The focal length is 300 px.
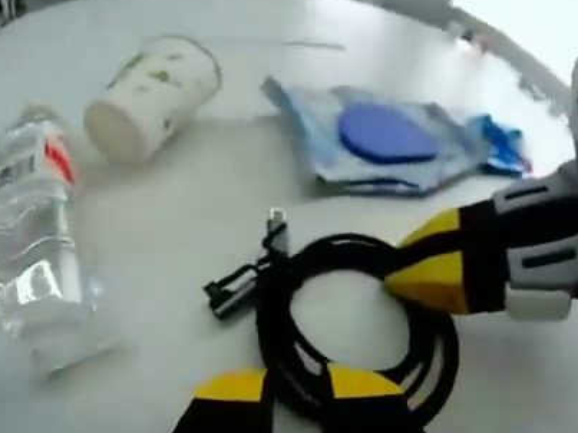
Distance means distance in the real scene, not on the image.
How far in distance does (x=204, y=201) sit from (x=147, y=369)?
0.329 ft

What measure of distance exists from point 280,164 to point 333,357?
0.13 m

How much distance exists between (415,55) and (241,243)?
58.4 cm

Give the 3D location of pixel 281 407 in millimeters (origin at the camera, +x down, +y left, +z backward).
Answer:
(83, 3, -114)

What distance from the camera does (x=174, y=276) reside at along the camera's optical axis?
0.14m

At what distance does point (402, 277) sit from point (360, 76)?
0.974 feet

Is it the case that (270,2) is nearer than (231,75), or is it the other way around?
(231,75)

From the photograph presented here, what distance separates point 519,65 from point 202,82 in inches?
97.99

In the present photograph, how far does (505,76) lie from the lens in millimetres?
867

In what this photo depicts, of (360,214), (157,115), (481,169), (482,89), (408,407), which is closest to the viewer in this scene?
(408,407)

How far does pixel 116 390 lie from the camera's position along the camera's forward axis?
10.1 centimetres

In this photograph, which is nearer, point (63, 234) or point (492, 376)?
point (63, 234)

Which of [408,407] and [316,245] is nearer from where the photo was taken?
[408,407]

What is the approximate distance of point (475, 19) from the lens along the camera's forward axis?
1.76 metres

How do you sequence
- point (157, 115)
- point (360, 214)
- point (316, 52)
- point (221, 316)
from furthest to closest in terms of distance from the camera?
point (316, 52) > point (360, 214) > point (157, 115) > point (221, 316)

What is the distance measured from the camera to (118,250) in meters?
0.14

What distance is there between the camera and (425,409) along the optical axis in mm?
113

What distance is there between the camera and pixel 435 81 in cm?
44.7

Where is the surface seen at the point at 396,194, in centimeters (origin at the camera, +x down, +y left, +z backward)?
(-1.7, -8.0, -21.8)

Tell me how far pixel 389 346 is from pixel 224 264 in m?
0.10

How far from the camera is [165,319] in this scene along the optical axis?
12.8cm

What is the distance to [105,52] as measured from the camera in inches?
11.54

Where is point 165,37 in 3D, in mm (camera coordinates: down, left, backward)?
(-130, 87, -179)
